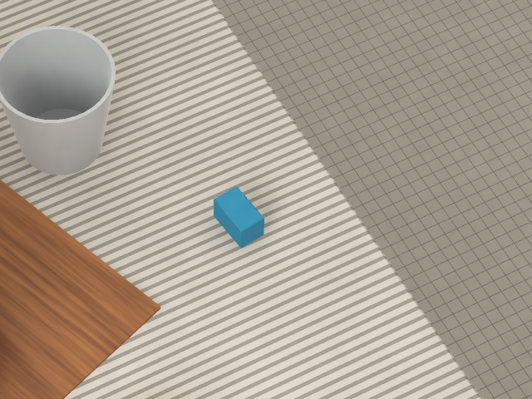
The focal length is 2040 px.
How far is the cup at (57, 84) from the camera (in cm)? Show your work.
Physical span: about 11.5 cm
Opposite edges: (57, 26), (57, 174)
Span in the image = 174 - 26 = 148 px
Depth = focal length * physical span / span in the image = 2040 * 11.5 / 148 = 158.5 cm
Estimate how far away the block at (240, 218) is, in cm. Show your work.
Physical span: about 4.2 cm
Opposite edges: (220, 195), (256, 238)
Span in the image = sqrt((256 - 220)^2 + (238 - 195)^2) = 56 px
Depth = focal length * physical span / span in the image = 2040 * 4.2 / 56 = 153.0 cm
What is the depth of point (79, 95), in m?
1.59
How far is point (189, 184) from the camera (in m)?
1.58
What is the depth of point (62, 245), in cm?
154.1
